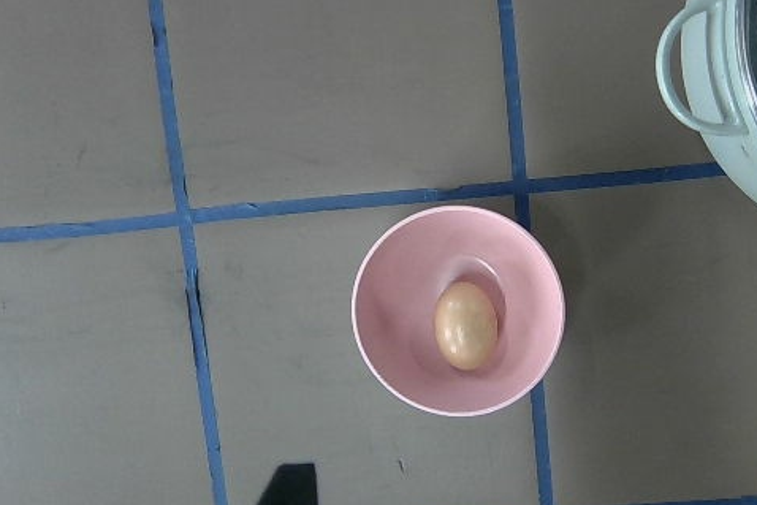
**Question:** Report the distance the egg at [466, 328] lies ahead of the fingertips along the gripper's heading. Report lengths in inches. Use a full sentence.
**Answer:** The approach-axis offset between the TCP and the egg at [466, 328] is 12.4 inches.

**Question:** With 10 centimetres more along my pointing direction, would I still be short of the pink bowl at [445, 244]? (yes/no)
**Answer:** Yes

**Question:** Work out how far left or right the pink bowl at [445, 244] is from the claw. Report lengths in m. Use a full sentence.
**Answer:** Seen from the wrist camera, the pink bowl at [445, 244] is offset from the fingertips by 0.035 metres to the left.

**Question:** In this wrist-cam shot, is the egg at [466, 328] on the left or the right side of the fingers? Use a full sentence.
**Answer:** To line up with the egg at [466, 328], the gripper must shift left.

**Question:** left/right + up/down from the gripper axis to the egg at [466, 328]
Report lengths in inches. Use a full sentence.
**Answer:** The sideways and vertical offset from the gripper's axis to the egg at [466, 328] is 0.8 inches to the left and 1.9 inches down.

